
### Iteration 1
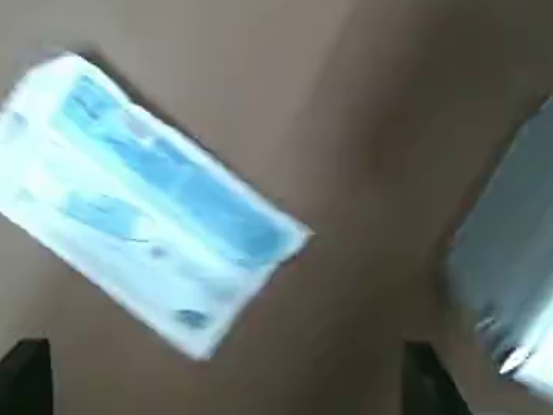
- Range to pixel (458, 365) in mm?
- 514 mm.

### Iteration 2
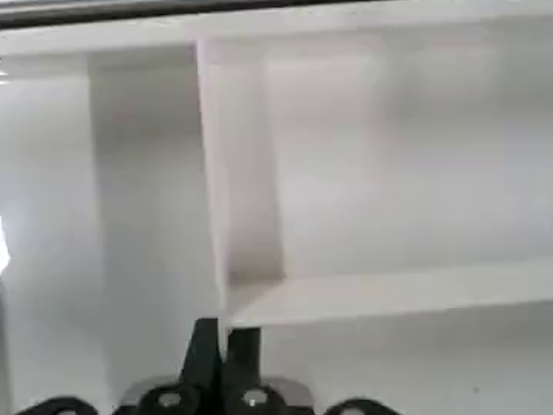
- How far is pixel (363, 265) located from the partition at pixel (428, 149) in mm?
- 39 mm.
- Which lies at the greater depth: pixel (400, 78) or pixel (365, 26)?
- Pixel (400, 78).
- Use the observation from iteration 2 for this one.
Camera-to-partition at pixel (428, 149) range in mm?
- 173 mm.
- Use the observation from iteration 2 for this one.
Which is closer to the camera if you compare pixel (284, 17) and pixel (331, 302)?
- Pixel (284, 17).
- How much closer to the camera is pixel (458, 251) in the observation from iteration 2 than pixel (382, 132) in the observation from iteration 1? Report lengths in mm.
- 279 mm.
